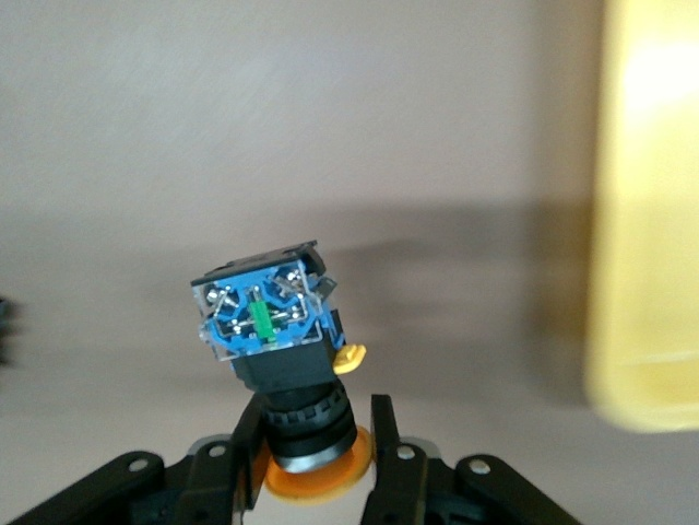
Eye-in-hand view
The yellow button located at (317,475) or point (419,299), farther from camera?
point (419,299)
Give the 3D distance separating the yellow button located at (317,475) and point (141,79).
19 centimeters
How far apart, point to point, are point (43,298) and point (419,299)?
20 centimeters
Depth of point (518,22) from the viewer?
19 centimeters
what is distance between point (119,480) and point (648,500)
29 centimeters
